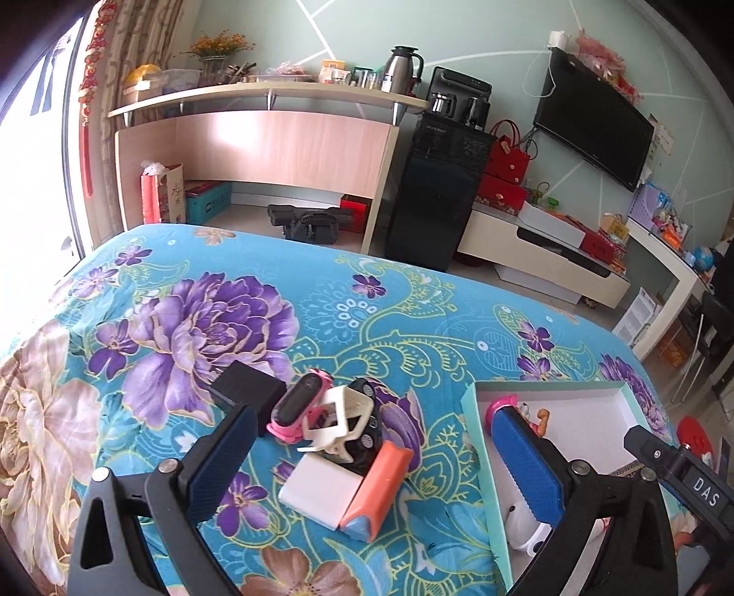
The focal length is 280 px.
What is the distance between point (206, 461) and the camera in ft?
0.224

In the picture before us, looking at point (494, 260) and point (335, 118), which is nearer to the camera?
point (335, 118)

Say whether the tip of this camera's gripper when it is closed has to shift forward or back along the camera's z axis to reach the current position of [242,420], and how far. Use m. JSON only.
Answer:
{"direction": "back", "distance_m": 0.035}

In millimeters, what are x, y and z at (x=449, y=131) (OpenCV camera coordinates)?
(310, -769, 909)

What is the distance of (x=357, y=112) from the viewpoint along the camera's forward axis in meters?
1.177

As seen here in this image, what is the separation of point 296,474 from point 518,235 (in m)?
1.412

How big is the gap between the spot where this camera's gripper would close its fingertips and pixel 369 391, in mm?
85

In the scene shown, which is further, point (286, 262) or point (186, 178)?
point (186, 178)

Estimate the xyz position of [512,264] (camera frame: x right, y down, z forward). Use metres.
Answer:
(0.723, -0.306, 1.306)

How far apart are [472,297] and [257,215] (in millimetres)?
1417

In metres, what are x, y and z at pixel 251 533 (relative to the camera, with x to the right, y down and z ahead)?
(-0.079, 0.137, 0.132)

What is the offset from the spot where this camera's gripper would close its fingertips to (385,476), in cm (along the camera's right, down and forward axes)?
(0.8, 6.0, 2.7)

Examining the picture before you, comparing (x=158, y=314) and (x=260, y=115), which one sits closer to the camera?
(x=158, y=314)

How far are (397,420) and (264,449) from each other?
11.3 cm

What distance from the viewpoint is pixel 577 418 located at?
257 millimetres

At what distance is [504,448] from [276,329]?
23.6 cm

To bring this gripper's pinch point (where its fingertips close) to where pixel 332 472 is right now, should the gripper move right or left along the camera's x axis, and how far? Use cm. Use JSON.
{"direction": "left", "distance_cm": 2.6}

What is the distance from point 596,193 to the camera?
4.211 ft

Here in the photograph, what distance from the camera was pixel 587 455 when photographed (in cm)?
21.8

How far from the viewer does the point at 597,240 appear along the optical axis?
124.8 centimetres

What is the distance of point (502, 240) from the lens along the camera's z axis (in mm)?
1229

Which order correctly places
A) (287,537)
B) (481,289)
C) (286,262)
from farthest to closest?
(481,289)
(286,262)
(287,537)

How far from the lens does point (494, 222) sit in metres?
1.176

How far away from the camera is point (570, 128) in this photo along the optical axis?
3.138ft

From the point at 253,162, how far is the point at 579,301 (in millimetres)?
2150

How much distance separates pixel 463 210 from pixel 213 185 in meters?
1.321

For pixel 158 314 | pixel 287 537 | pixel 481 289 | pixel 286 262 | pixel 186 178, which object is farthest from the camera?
pixel 186 178
